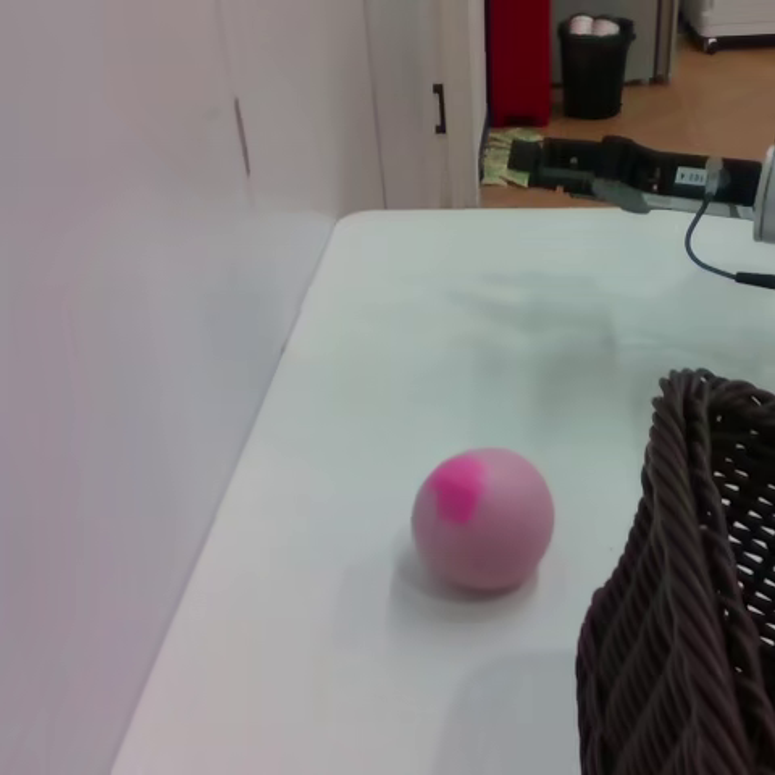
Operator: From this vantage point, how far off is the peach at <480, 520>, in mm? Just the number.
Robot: 415
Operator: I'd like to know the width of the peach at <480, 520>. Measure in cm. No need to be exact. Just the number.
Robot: 6
